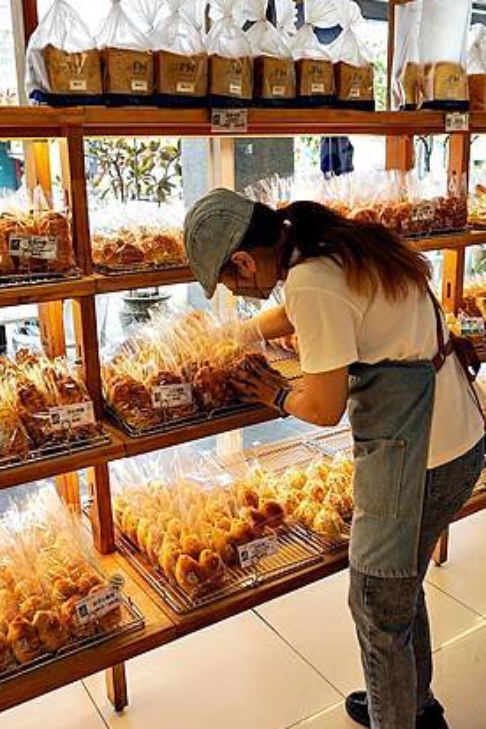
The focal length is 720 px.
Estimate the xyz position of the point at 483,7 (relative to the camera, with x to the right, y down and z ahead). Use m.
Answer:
(1.31, -1.94, 3.93)

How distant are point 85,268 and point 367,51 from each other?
1083mm

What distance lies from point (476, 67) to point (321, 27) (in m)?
0.67

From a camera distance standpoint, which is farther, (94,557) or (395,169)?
(395,169)

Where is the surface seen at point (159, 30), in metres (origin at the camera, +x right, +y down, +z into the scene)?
(-0.20, -0.81, 1.73)

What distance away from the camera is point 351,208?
2.26 m

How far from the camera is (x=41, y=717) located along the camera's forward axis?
2190 millimetres

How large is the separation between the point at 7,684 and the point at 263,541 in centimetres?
73

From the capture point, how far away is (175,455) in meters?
2.32

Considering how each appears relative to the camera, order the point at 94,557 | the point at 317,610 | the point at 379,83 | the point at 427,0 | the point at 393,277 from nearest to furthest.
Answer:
the point at 393,277 → the point at 94,557 → the point at 427,0 → the point at 317,610 → the point at 379,83

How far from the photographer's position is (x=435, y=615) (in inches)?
103

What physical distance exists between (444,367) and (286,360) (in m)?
0.70

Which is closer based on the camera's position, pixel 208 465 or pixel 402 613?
pixel 402 613

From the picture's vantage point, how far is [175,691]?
7.48ft

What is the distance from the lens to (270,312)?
6.71ft

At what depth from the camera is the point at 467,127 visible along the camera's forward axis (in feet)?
7.85

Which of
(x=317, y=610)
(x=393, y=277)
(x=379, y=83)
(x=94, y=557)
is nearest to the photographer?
(x=393, y=277)

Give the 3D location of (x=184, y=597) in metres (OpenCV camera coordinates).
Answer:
(-0.15, 0.60, 1.86)

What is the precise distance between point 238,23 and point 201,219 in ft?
2.28

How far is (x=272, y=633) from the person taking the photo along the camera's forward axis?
2.54 metres

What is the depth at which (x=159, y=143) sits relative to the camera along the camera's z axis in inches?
99.4

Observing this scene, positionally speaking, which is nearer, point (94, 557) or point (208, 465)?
point (94, 557)

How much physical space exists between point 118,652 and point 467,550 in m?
1.78
